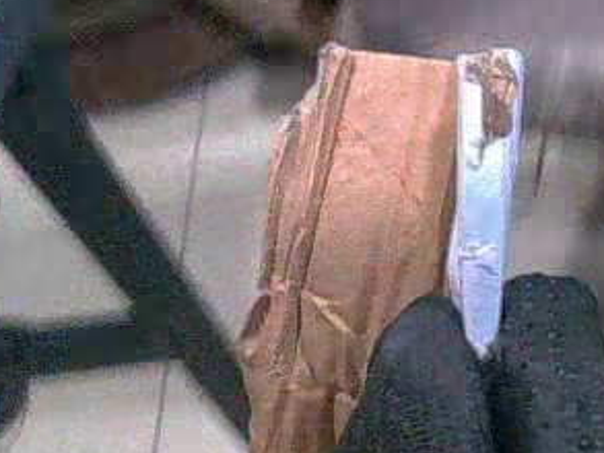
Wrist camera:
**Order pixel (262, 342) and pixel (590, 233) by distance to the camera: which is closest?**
Pixel (262, 342)

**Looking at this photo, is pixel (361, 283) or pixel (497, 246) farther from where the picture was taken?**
Pixel (361, 283)

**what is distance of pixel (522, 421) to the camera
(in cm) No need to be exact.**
7 cm

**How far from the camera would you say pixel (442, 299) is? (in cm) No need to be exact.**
10 cm

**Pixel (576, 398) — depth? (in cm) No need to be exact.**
7 cm

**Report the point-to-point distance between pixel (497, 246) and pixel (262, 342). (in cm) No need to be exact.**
4 cm

